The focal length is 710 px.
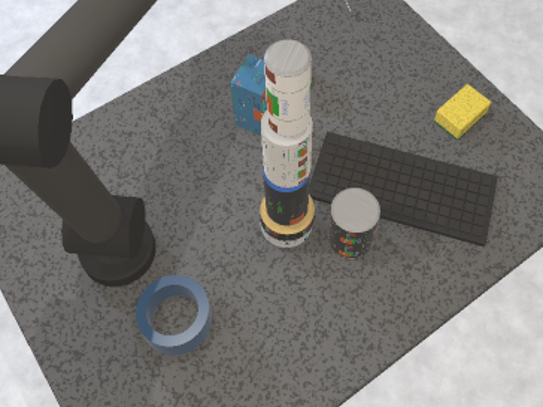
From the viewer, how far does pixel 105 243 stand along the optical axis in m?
1.038

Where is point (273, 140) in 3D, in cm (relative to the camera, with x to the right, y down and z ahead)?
(0.3, -7.9, 89.0)

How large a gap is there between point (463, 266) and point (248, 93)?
1.452ft

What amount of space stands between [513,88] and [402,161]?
1184 mm

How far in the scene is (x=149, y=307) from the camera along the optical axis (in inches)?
43.19

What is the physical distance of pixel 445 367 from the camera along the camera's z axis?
6.071 feet

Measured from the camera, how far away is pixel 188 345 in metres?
1.070

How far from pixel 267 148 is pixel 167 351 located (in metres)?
0.357

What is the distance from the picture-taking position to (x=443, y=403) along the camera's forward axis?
5.950 feet

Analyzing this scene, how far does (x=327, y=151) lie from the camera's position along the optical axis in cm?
122.1

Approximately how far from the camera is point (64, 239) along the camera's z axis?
104.1cm

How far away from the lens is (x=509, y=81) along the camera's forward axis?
87.79 inches

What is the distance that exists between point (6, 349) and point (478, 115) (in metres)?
1.347

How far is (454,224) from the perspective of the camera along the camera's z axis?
115.4 cm

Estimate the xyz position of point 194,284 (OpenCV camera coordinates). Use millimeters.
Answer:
(-114, 118, 1092)

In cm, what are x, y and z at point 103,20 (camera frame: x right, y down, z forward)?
(-18.6, -20.4, 78.1)
